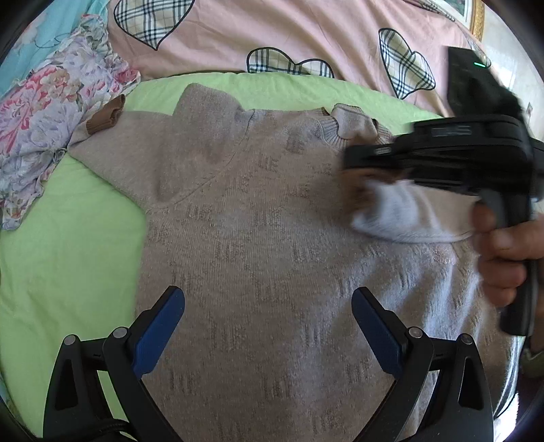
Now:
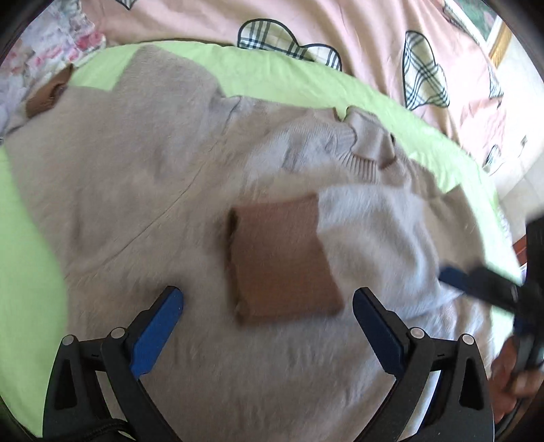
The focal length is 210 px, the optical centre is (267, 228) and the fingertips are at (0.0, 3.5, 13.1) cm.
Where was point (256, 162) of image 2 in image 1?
[267, 147]
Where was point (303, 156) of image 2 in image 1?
[299, 141]
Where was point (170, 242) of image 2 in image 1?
[218, 189]
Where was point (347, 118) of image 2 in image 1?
[332, 112]
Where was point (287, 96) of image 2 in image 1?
[289, 105]
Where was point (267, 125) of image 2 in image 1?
[274, 126]
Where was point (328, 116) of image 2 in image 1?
[318, 113]
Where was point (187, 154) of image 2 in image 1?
[225, 146]
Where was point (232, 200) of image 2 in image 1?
[254, 168]
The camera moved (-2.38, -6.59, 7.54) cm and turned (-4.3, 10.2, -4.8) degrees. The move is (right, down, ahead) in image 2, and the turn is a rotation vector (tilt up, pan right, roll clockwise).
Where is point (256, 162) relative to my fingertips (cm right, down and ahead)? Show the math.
In image 1: (267, 147)
Lens distortion: too large to triangulate
Depth ≈ 14.7 cm
Right of the camera ≈ -0.8 cm
Down from the camera ≈ -4.8 cm
From the fingertips = (right, down, depth) − fingertips = (-0.8, -4.8, 14.7) − (0.0, 3.5, 13.1) = (-0.8, -8.3, 1.6) cm
Between the fingers? no
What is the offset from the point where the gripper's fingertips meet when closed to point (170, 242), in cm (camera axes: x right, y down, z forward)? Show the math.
In image 1: (218, 189)
Lens distortion: small
Without the rotation = (218, 189) rotated by (4.3, -10.2, 4.8) degrees = (180, 164)
Shift in y = 164 − 242 = -78 px
Pixels from centre = 164 − 228 = -64 px
Depth = (focal length × move down − pixels from centre × move ahead) / shift = (210 × (-6.59) − (-64) × 7.54) / (-78) = (-1383.9 − (-482.56)) / (-78) = -901.34 / (-78) = 11.6 cm
Right of the camera ≈ -5.9 cm
Down from the camera ≈ 0.8 cm
From the fingertips = (right, down, depth) − fingertips = (-5.9, 0.8, 11.6) − (0.0, 3.5, 13.1) = (-5.9, -2.7, -1.5) cm
Between the fingers? no
